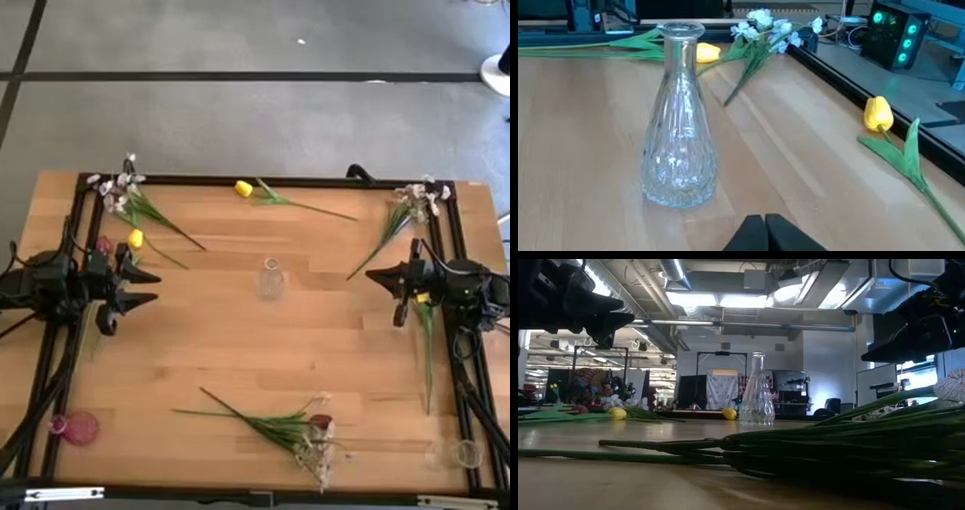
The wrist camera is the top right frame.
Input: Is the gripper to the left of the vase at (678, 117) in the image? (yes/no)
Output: no
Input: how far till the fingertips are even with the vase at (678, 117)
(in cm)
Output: 18.3 cm more.
